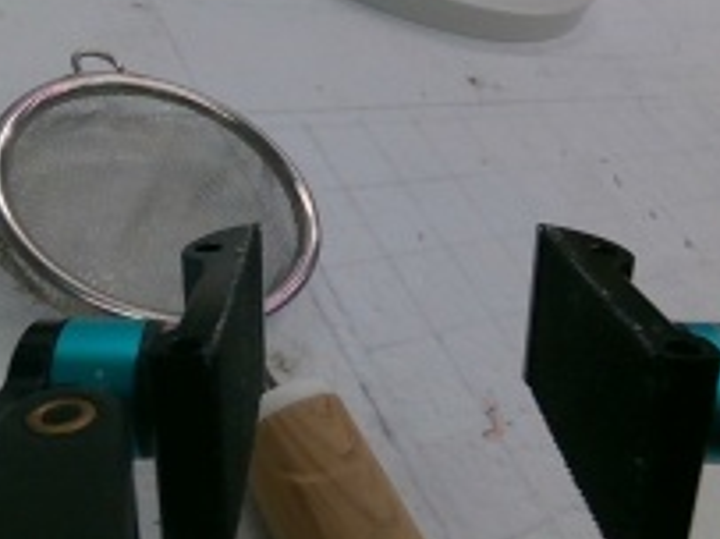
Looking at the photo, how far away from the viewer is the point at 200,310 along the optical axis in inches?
3.17

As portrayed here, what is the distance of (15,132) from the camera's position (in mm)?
154

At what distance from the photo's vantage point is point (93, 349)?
0.077m

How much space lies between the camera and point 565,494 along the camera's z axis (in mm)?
165

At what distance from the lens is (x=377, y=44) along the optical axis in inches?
10.17

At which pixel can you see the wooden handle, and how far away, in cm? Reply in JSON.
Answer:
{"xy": [356, 537], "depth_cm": 11.8}

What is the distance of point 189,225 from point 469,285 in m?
0.072

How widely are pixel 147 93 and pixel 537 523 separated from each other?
129 mm

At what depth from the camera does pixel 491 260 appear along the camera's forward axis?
0.677 feet

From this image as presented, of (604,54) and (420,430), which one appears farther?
(604,54)

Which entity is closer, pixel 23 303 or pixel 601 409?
pixel 601 409

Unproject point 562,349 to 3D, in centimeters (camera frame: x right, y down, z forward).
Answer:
(2.5, 1.0, 9.9)

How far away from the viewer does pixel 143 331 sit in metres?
0.079

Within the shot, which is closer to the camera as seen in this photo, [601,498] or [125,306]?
[601,498]

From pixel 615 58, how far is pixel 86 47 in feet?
0.743

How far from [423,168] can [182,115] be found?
0.072 metres

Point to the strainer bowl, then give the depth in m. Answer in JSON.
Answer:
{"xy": [143, 193], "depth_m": 0.170}

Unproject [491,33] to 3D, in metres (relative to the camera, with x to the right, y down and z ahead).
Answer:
(0.050, -0.090, 0.293)

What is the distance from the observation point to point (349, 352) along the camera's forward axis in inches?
6.53
